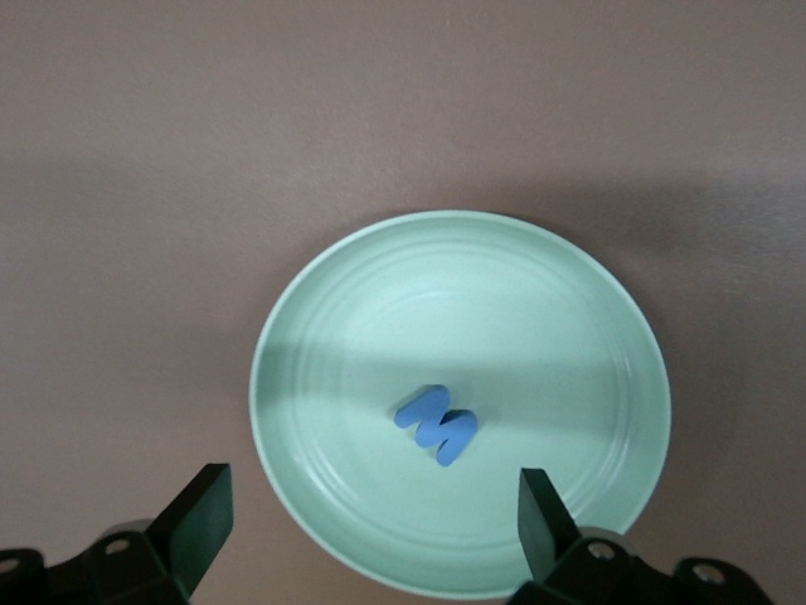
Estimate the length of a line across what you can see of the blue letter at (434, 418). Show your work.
Real size ≈ 3.6 cm
Edge pixels: (413, 399), (465, 445)
Apparent size = √((465 − 413)² + (445 − 399)²) = 69 px
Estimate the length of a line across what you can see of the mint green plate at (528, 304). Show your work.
Real size ≈ 19.8 cm
Edge pixels: (279, 497), (635, 303)
Apparent size = √((635 − 279)² + (497 − 303)²) = 405 px
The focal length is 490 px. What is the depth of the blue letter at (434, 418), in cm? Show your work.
Distance = focal length × real size / apparent size = 490 × 3.6 / 69 = 25.6 cm
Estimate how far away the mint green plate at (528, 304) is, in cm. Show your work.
Distance = focal length × real size / apparent size = 490 × 19.8 / 405 = 24.0 cm
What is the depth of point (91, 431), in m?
0.29
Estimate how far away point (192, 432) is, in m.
0.28
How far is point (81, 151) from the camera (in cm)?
25.6
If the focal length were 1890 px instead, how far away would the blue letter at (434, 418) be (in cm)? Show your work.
Distance = focal length × real size / apparent size = 1890 × 3.6 / 69 = 98.6 cm
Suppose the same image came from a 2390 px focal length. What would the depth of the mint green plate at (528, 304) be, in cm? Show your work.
Distance = focal length × real size / apparent size = 2390 × 19.8 / 405 = 116.8 cm
